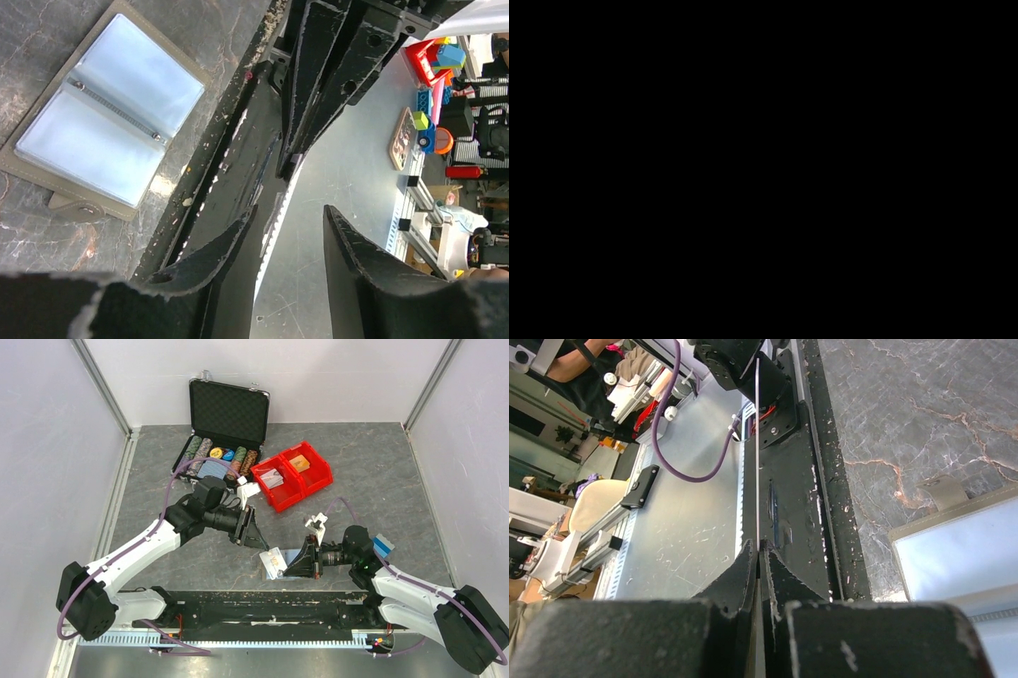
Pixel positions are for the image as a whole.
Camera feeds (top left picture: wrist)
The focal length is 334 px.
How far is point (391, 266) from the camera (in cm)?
7.8
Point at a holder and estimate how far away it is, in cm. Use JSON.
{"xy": [106, 113], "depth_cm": 26.6}
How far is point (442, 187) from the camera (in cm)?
306.0
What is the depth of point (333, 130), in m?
0.547
